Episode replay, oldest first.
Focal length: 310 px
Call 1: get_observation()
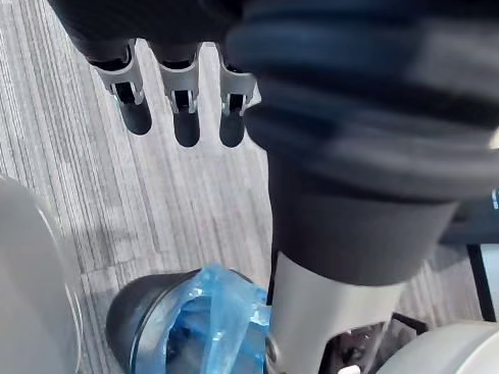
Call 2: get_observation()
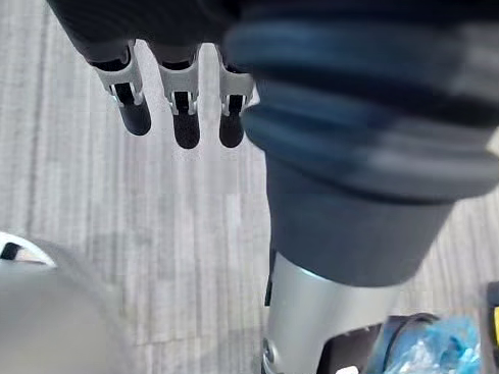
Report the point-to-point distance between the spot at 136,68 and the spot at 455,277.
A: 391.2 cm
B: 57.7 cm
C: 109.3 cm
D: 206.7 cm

C: 109.3 cm

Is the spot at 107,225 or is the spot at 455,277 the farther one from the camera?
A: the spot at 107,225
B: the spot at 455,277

B: the spot at 455,277

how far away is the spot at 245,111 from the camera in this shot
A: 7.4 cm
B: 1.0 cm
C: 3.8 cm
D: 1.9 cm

A: 7.4 cm

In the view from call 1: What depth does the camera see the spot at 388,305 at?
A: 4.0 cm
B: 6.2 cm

B: 6.2 cm

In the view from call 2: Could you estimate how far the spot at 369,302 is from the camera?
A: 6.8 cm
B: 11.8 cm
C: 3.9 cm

A: 6.8 cm

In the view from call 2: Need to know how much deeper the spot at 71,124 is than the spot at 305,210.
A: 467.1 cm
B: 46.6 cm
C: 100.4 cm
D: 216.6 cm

B: 46.6 cm

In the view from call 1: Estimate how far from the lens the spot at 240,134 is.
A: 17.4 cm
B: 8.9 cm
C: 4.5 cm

A: 17.4 cm

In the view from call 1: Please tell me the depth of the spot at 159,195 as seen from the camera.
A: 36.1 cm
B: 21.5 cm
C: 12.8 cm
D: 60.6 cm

D: 60.6 cm

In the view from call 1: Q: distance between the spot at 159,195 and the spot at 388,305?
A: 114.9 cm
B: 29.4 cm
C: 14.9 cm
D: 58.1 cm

D: 58.1 cm

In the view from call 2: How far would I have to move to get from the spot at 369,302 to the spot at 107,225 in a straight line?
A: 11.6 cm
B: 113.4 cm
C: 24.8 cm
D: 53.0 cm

D: 53.0 cm

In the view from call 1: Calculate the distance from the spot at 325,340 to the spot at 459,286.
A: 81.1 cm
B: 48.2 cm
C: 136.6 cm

C: 136.6 cm

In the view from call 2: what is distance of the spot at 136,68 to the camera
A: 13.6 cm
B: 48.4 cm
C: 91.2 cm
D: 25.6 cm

A: 13.6 cm

